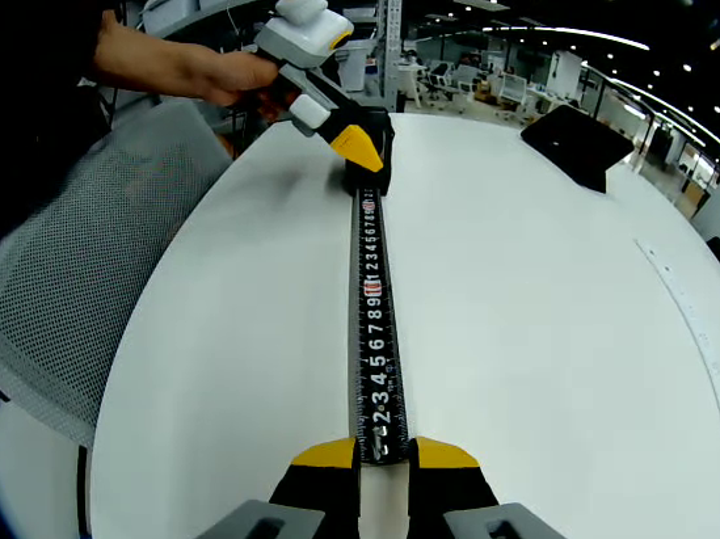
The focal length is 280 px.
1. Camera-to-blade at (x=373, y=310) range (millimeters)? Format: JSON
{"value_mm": 159}
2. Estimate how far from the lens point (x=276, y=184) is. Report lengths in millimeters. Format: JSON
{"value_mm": 311}
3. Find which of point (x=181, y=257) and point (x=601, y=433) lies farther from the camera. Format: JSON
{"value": "point (x=181, y=257)"}
